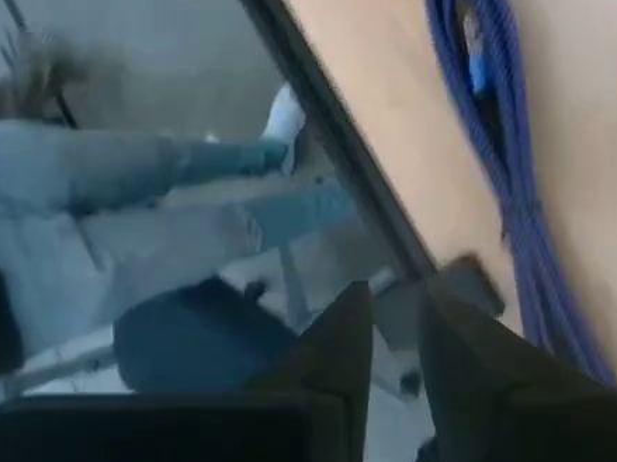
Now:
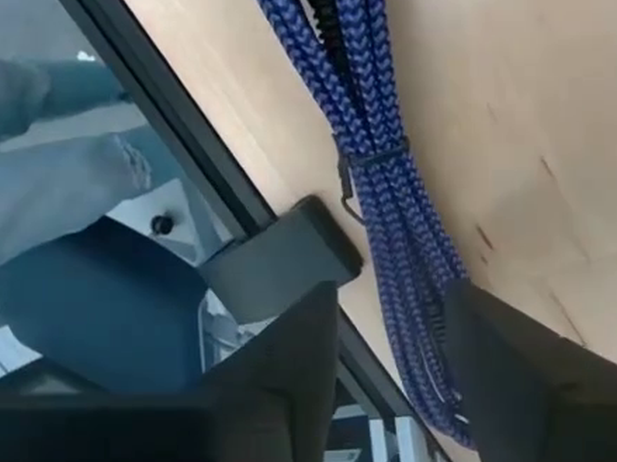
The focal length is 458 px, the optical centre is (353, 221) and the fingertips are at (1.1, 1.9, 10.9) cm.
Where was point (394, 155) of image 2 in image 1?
[528, 210]
